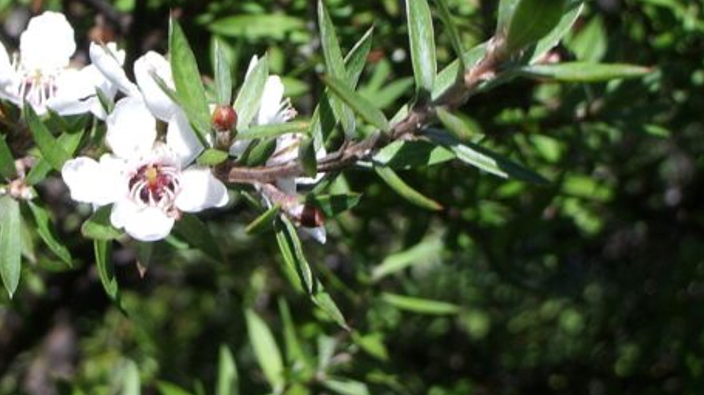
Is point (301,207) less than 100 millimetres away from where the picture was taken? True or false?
False.
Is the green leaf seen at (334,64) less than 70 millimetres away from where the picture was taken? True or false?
False.
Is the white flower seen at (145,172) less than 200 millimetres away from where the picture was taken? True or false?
True.
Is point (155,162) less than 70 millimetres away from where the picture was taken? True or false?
False.
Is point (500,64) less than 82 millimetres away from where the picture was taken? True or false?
False.
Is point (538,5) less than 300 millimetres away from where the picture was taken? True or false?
True.
